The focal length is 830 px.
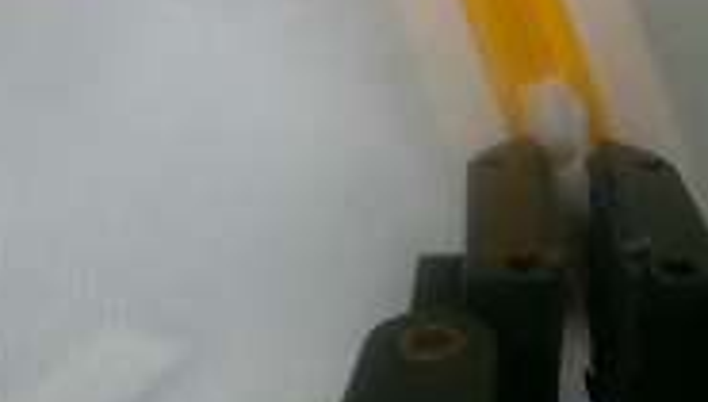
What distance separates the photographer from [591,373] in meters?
0.09

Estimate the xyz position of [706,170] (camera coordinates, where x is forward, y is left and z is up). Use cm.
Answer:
(10.4, -4.7, 0.4)

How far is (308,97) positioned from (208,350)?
3.4 centimetres

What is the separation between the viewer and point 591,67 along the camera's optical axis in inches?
4.05

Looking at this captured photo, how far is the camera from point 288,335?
10.5 centimetres

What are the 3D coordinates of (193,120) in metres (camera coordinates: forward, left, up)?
(0.110, 0.020, 0.010)

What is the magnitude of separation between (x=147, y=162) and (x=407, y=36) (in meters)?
0.04

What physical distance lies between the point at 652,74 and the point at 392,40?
34 mm

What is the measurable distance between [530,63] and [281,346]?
4.7 cm

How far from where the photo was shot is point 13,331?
110mm

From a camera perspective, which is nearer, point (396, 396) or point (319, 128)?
point (396, 396)

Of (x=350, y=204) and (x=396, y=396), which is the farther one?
(x=350, y=204)

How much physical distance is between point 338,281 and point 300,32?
0.106 feet

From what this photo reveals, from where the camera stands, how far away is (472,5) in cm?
10.5

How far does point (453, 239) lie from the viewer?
103 millimetres

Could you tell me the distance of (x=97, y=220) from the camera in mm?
111

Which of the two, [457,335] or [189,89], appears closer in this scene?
[457,335]

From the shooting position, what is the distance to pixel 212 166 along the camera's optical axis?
0.359 feet

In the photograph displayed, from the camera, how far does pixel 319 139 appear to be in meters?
0.11

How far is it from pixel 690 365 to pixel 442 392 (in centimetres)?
2.4

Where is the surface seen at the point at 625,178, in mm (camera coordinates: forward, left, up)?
(88, -30, 2)
